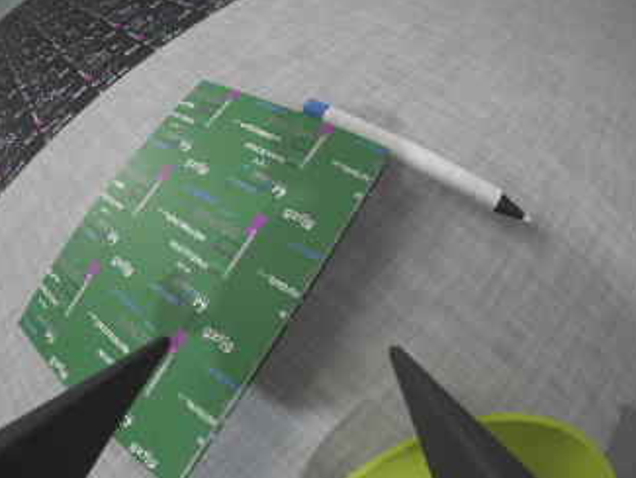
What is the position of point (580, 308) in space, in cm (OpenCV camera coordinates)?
(14.5, 3.8, 15.9)

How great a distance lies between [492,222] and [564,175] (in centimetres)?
7.1

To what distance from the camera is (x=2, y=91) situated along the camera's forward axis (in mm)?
1508

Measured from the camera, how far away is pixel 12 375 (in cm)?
16.3

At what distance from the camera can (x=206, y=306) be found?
0.160 meters

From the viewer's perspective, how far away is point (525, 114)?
213 mm

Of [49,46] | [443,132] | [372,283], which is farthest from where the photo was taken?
[49,46]

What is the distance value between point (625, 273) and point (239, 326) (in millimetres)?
225

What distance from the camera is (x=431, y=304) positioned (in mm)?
169

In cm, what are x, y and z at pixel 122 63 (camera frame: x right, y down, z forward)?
(-91.2, -83.1, 137.7)

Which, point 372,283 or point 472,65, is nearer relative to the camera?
point 372,283

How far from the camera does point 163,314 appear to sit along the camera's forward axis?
6.27 inches

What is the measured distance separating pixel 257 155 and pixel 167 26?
1.777 meters

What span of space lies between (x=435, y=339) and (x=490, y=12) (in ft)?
0.988

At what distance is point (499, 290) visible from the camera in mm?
168

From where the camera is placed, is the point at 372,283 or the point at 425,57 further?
the point at 425,57

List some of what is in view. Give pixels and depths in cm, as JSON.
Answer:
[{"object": "marker", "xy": [421, 161], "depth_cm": 18.7}, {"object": "card", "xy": [635, 455], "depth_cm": 12.0}, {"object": "book", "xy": [200, 261], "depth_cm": 16.9}]

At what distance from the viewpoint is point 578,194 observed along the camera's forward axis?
18.6 cm
